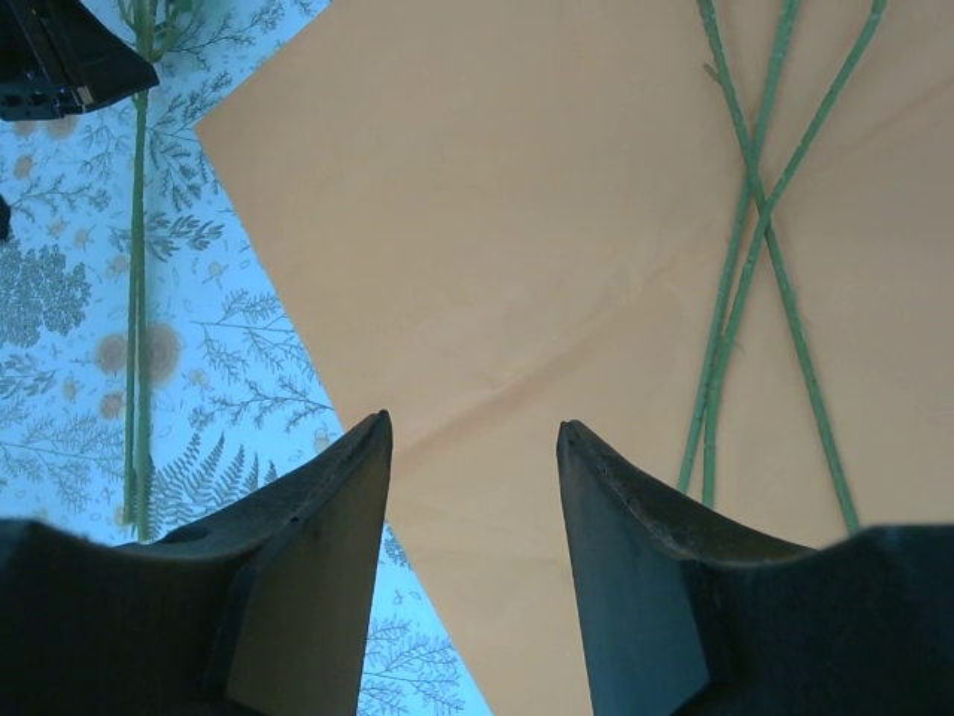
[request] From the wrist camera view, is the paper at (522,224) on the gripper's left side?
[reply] nope
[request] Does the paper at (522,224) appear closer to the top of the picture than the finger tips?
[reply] yep
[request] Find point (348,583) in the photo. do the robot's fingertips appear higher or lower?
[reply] higher
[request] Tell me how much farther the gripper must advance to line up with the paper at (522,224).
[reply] approximately 198 mm
